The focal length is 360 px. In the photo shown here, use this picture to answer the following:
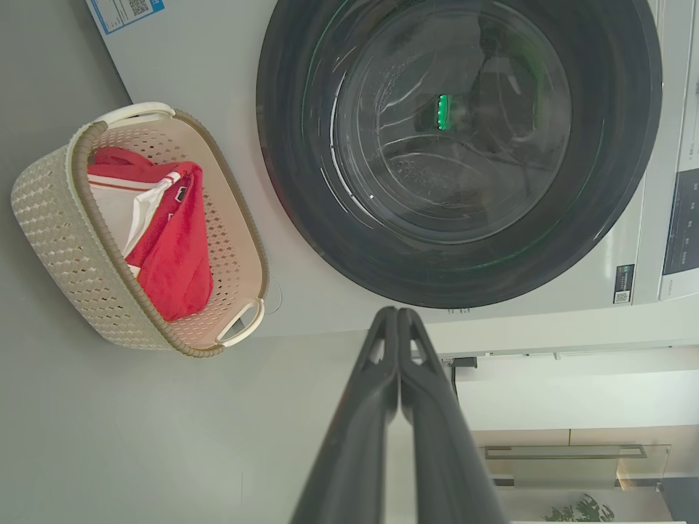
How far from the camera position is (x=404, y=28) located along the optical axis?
441 millimetres

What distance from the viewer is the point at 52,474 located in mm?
422

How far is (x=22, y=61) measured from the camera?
1.338 ft

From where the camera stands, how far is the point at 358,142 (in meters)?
0.508

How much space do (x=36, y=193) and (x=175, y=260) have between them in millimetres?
145

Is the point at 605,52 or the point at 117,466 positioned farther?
the point at 117,466

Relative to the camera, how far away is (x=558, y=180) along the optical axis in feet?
1.411

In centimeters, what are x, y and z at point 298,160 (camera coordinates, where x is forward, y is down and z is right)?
(48.5, -13.4, -6.4)

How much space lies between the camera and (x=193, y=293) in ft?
1.623

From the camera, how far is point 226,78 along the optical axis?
19.43 inches

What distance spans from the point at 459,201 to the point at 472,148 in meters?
0.076

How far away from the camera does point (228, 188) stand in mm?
535

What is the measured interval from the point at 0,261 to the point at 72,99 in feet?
0.693

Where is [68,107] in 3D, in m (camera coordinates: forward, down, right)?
(0.457, -0.185, -0.333)

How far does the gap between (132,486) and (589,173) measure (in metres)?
0.757

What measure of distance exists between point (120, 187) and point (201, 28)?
0.232 metres

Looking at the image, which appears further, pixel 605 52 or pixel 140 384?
pixel 140 384

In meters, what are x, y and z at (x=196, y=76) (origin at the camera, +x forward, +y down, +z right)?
(0.498, -0.244, -0.199)

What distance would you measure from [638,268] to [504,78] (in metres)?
0.326

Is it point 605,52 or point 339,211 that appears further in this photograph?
point 339,211

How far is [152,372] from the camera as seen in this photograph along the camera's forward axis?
575 millimetres
